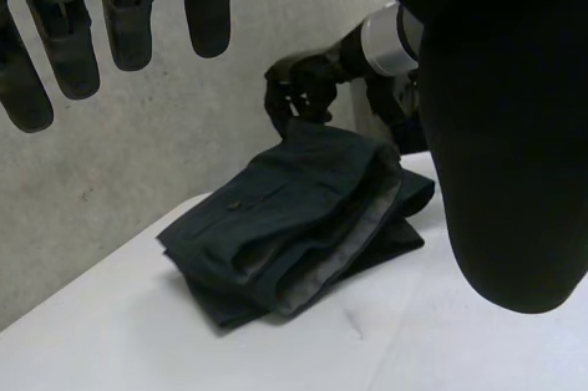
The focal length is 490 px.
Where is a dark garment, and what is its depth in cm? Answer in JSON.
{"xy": [313, 213], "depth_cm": 43.6}
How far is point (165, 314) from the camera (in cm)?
52.6
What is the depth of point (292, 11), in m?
1.389
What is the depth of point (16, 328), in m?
0.666
